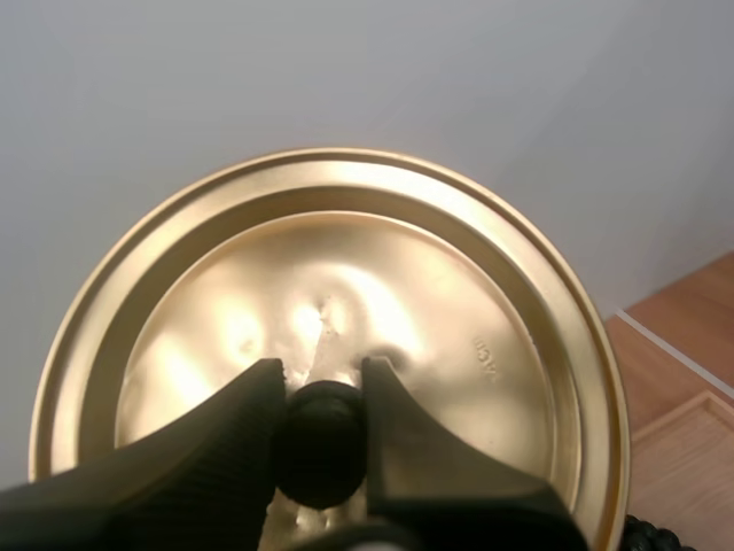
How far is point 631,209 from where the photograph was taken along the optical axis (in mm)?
520

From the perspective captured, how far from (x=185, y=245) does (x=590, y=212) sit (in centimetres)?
45.4

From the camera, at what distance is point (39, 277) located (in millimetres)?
264

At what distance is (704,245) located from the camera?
652 millimetres

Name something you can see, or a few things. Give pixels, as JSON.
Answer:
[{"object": "lid", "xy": [344, 276]}, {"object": "tiny stamp", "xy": [486, 358]}]

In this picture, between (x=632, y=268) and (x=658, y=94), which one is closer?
(x=658, y=94)

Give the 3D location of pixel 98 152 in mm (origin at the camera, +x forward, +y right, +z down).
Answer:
(242, -152, -67)

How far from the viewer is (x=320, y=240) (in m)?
0.160

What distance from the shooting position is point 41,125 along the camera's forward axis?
0.738 feet

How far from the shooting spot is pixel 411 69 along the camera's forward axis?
301mm

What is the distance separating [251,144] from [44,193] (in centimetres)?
11.6

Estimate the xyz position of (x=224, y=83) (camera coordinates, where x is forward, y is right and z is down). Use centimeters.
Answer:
(25.3, -8.6, -10.9)

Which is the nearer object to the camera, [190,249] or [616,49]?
[190,249]

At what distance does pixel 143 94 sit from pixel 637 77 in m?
0.411

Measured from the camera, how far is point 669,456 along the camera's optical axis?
46.6 centimetres

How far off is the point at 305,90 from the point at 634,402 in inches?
20.03

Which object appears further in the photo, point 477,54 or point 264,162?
point 477,54

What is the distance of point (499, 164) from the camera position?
390mm
